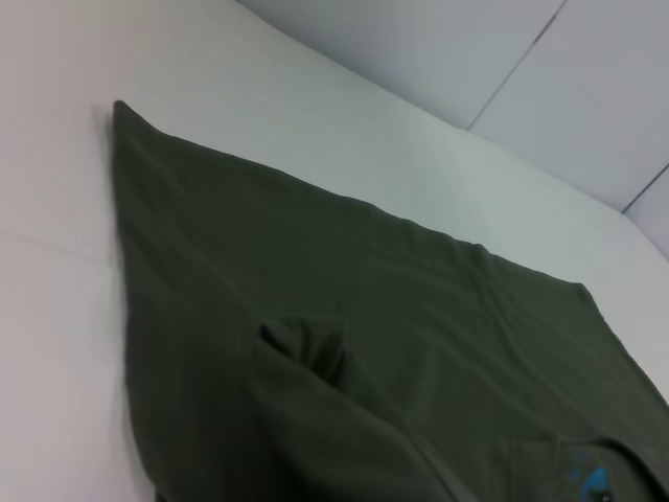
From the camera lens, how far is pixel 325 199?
1.677 ft

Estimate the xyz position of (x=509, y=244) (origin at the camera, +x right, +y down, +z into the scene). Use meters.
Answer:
(0.193, -0.011, 0.678)

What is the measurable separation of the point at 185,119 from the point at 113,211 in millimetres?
154

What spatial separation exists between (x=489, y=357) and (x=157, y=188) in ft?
0.849

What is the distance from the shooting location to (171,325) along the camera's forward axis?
1.016 ft

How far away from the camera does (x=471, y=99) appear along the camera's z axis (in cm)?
92.9

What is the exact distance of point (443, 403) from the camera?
0.386 m

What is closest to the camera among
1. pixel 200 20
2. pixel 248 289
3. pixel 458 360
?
pixel 248 289

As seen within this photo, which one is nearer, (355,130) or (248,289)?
(248,289)

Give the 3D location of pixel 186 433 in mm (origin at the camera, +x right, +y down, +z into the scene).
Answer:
(-58, 74, 265)

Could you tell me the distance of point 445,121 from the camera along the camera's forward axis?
94.2cm

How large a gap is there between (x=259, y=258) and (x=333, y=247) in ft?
0.260

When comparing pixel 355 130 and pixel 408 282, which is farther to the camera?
pixel 355 130

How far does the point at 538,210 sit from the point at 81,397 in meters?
0.706

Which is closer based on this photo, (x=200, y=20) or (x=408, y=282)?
(x=408, y=282)

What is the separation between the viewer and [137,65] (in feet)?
1.692

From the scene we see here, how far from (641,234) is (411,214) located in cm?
66.0

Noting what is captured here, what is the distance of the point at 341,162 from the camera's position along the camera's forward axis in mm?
596

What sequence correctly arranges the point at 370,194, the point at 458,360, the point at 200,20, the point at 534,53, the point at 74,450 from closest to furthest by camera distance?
the point at 74,450 < the point at 458,360 < the point at 370,194 < the point at 200,20 < the point at 534,53

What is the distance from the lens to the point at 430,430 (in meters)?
0.357

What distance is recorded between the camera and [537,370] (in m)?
0.486

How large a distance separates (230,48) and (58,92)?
277 mm

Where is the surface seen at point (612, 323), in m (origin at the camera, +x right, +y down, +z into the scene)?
(0.295, 0.071, 0.666)
